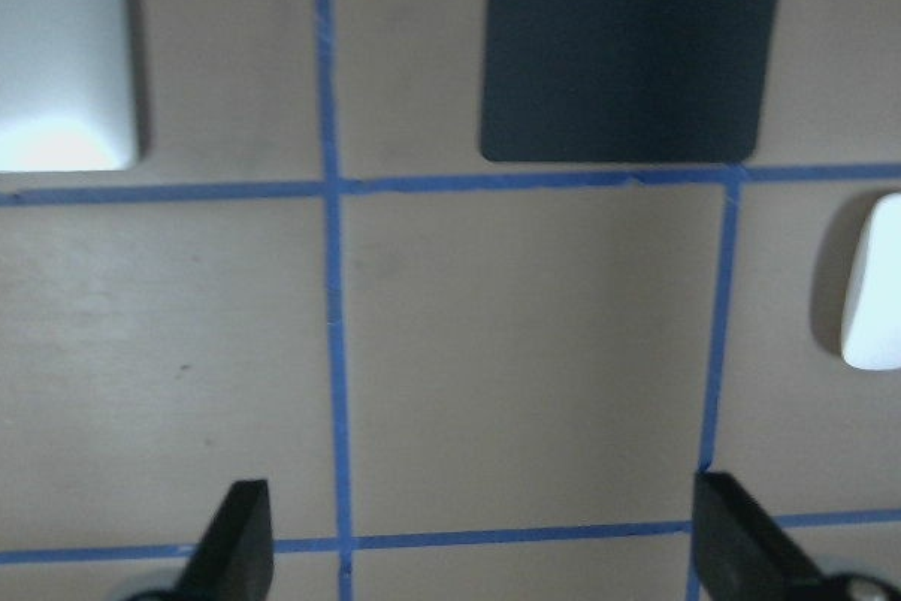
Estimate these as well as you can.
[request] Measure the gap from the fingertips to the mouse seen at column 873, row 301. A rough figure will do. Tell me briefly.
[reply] approx 37 cm
